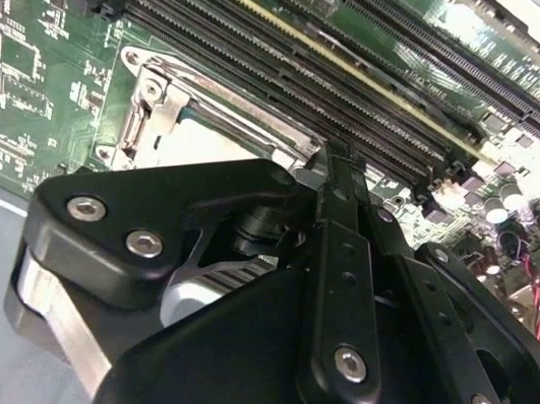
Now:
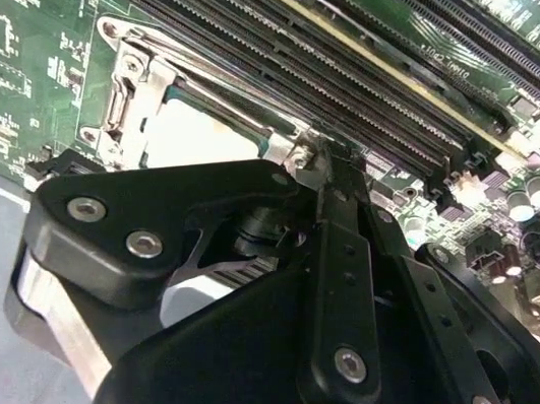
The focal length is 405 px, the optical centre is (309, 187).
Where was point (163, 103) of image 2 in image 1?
[176, 122]
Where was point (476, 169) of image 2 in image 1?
[455, 176]
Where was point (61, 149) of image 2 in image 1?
[75, 167]
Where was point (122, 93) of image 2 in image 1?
[139, 114]
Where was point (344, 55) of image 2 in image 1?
[339, 79]
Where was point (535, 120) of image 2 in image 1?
[504, 133]
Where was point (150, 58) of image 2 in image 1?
[167, 82]
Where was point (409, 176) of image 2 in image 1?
[397, 185]
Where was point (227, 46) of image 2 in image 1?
[237, 71]
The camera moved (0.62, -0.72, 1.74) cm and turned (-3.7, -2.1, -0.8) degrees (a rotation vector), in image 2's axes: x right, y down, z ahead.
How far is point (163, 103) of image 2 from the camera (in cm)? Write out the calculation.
Same point in image 1: (176, 122)
Lens distortion: small
Without the rotation = (176, 122) rotated by (3.7, 2.1, 0.8) degrees = (192, 94)
Parallax in x = 192 - 163 = 29 px
Pixels from centre = 192 - 309 = -117 px
Depth = (focal length × move right - pixels from centre × move ahead) / parallax = (405 × 0.62 - (-117) × 1.74) / 29 = (251.1 - (-203.58)) / 29 = 454.68 / 29 = 15.7 cm
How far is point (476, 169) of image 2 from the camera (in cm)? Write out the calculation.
Same point in image 1: (455, 176)
Lens distortion: small
Without the rotation = (455, 176) rotated by (3.7, 2.1, 0.8) degrees = (473, 152)
Parallax in y = 152 - 169 = -17 px
Pixels from centre = 152 - 187 = -35 px
Depth = (focal length × move down - pixels from centre × move ahead) / parallax = (405 × (-0.72) - (-35) × 1.74) / (-17) = (-291.6 - (-60.9)) / (-17) = -230.7 / (-17) = 13.6 cm
